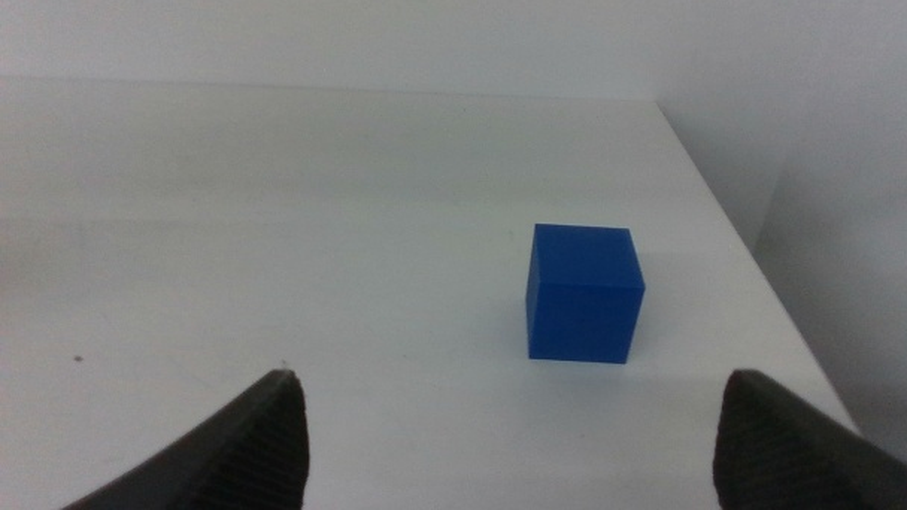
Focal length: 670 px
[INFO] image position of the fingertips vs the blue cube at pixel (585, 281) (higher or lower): Lower.
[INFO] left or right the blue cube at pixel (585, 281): Right.
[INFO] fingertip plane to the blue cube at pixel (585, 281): 18.2 centimetres.
